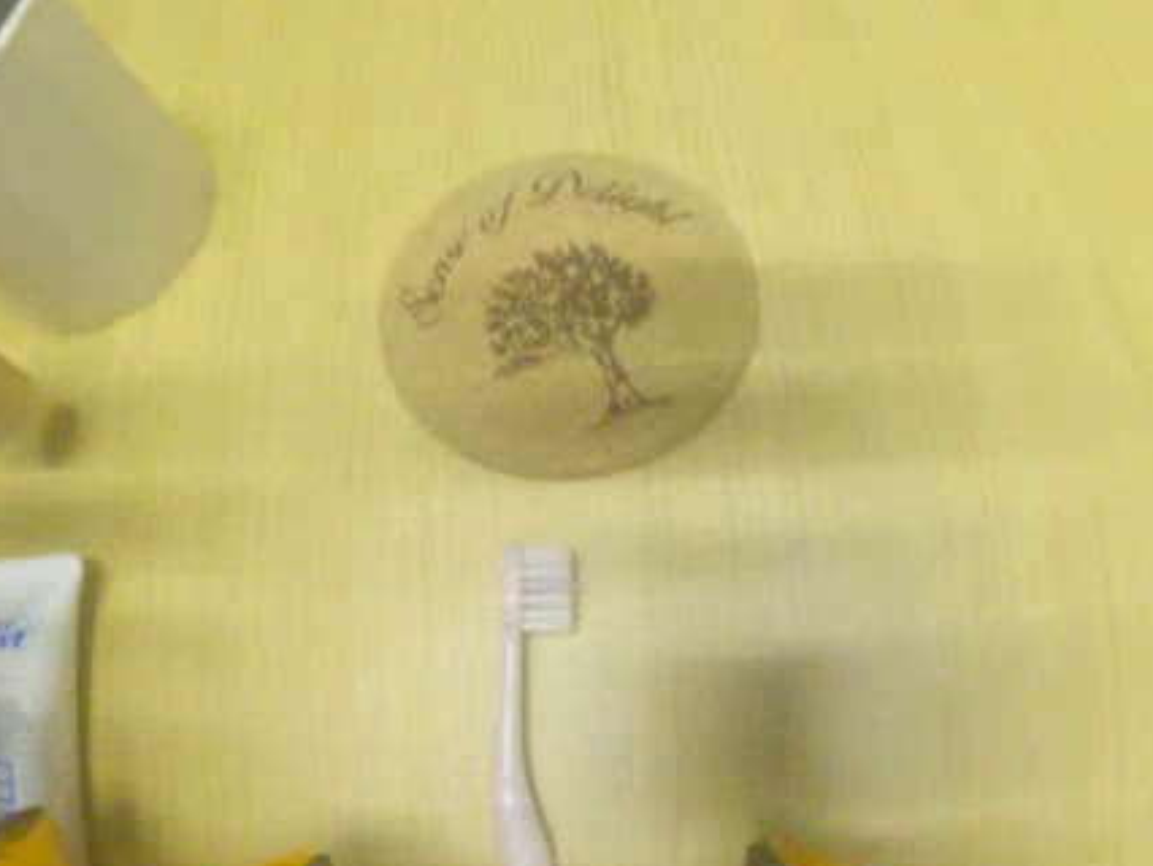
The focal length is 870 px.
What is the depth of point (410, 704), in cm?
19.6
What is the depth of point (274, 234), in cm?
23.8
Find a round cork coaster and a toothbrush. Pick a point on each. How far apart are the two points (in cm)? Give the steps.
Round cork coaster: pixel (564, 307), depth: about 21.4 cm
Toothbrush: pixel (539, 564), depth: about 19.9 cm
Offset across the image: about 7.1 cm
Depth offset = 21.4 - 19.9 = 1.5 cm
Distance = sqrt(offset across the image^2 + depth offset^2) = sqrt(7.1^2 + 1.5^2) = 7.3 cm
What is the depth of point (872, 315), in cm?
20.2
